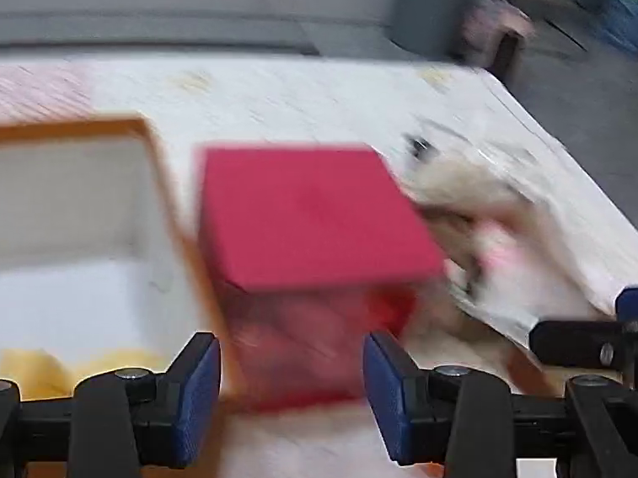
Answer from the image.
Q1. Would the red box located at (318, 255) be narrow enough to fit between fingers spread 30 cm apart? Answer yes or no.
A1. yes

Q2. Pretend the robot grabs the red box located at (318, 255) and brings it to the orange-rimmed box located at (13, 236). Does the gripper carry it left or right in the frame?
A2. left

